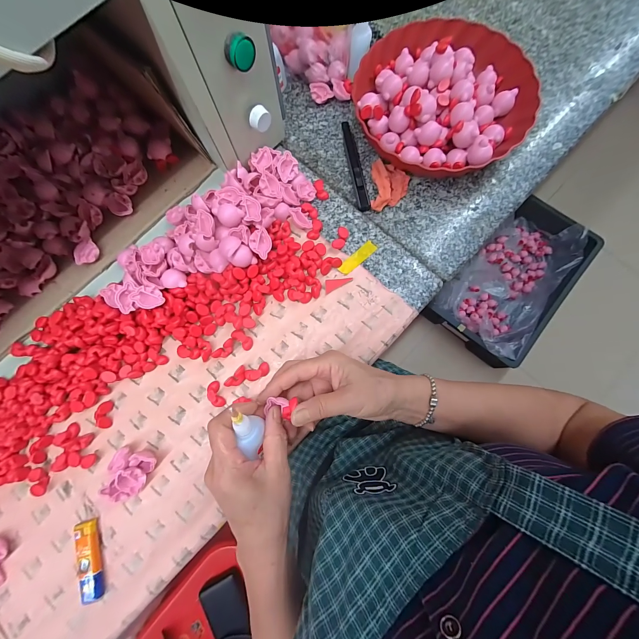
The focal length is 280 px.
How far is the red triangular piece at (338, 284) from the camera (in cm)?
37.1
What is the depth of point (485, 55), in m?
0.367
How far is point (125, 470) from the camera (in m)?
0.303
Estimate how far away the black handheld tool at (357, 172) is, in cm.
41.2
